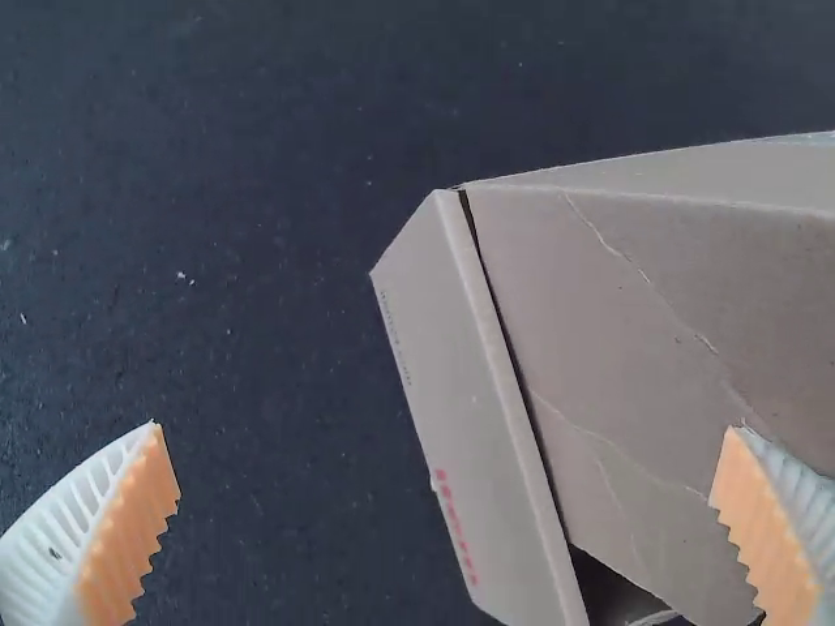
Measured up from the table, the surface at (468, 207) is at 9.1 centimetres.
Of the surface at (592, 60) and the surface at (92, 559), the surface at (592, 60) is lower.
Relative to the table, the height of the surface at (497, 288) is 9.1 centimetres.
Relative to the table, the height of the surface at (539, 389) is 9.2 centimetres.
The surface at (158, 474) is 11.5 centimetres above the table.
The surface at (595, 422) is 11.0 centimetres above the table.
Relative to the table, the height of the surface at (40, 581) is 14.7 centimetres.
